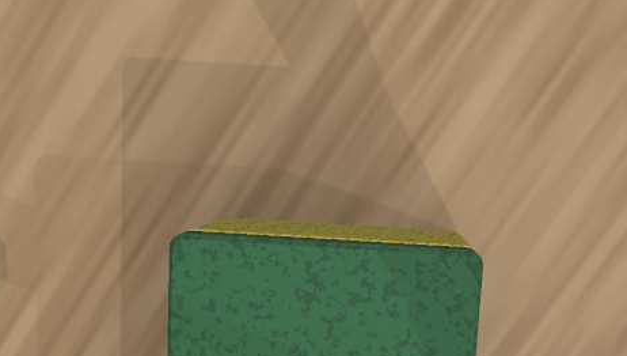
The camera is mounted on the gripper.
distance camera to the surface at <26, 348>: 0.167 meters.
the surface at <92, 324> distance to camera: 0.164 meters.
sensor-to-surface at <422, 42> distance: 0.151 meters.
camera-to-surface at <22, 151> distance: 0.165 meters.
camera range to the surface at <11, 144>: 0.165 meters.
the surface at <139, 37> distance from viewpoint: 0.160 meters.
